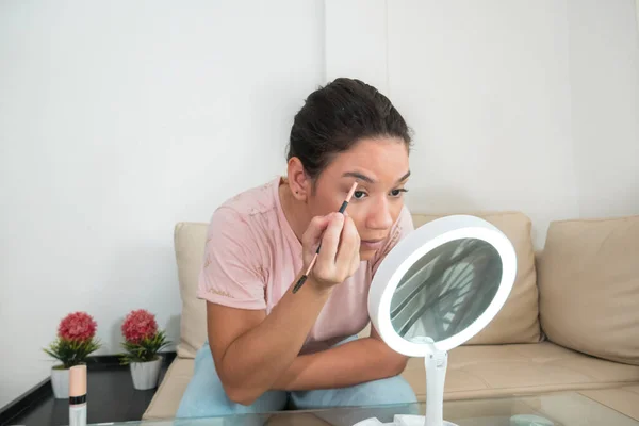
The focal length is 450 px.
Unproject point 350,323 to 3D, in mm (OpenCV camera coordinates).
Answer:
(62, 216, 885)

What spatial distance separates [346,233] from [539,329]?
112 cm

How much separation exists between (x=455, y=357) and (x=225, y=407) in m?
0.73

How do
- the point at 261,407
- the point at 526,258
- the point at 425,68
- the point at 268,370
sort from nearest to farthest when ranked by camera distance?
the point at 268,370 < the point at 261,407 < the point at 526,258 < the point at 425,68

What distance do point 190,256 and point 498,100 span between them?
1.23 meters

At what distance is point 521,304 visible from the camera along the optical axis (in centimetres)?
136

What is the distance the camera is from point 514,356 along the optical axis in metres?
1.25

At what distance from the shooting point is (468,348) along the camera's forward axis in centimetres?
134

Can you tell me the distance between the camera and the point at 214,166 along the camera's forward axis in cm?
158

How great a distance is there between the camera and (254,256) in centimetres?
79

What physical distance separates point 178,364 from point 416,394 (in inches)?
25.3

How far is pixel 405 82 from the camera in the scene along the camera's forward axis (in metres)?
1.64

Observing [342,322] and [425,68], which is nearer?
[342,322]

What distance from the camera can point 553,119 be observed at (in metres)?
1.70

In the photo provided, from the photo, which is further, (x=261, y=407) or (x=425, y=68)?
(x=425, y=68)

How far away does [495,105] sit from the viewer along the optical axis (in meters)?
1.68

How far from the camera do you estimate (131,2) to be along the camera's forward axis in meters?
1.59

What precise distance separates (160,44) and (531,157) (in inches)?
55.7

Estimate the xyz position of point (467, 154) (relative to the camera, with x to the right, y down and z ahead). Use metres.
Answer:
(0.54, -0.21, 1.66)

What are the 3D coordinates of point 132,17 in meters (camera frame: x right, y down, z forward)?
(-0.66, -0.69, 1.58)

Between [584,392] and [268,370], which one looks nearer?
[268,370]

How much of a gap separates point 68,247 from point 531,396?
1.44 meters

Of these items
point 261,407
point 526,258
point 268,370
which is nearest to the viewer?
point 268,370
